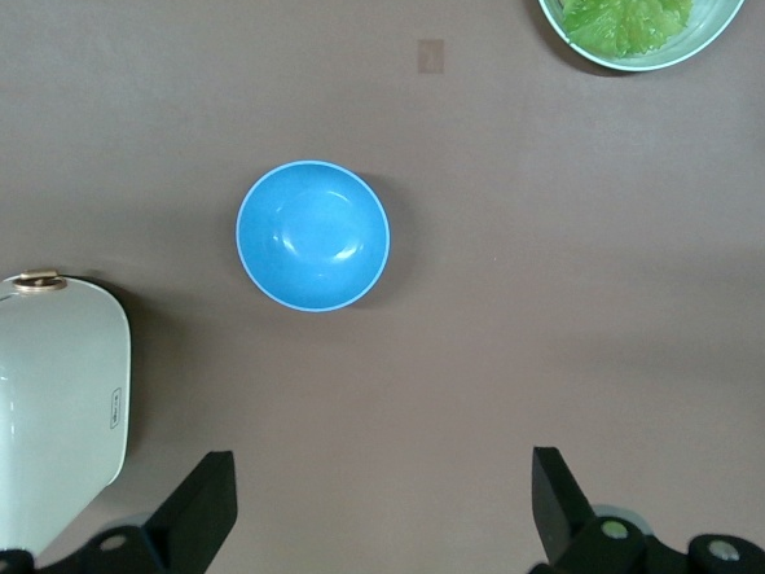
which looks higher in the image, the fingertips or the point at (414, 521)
the fingertips
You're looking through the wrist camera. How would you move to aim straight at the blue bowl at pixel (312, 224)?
left: 3.7 inches, then up: 3.0 inches
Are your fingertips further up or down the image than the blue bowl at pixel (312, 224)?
down
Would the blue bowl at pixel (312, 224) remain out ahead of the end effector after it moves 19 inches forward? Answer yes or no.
no
